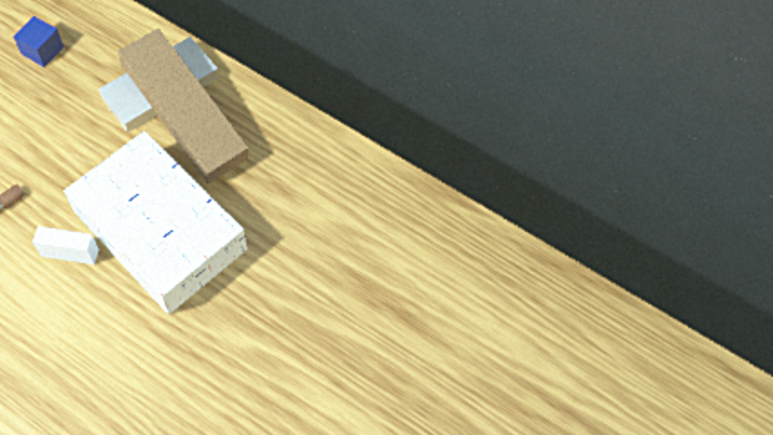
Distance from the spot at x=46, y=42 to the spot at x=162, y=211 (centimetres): 28.5
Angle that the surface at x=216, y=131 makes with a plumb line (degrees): 80
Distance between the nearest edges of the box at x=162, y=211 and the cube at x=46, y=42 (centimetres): 18.5
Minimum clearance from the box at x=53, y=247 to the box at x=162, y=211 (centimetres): 0.8
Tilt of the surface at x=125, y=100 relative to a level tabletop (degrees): 0
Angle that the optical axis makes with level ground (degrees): 63
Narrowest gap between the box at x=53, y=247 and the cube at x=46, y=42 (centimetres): 23.5
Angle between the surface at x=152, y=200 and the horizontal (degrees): 0
